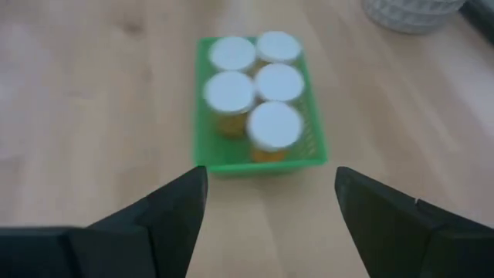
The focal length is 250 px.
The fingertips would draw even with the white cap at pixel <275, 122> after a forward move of 4 inches.
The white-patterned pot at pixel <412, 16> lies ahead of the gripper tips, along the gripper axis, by 11 inches.
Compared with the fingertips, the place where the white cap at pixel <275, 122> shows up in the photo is higher.
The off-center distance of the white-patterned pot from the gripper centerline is 9 inches to the right.
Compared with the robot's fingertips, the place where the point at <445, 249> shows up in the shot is lower.
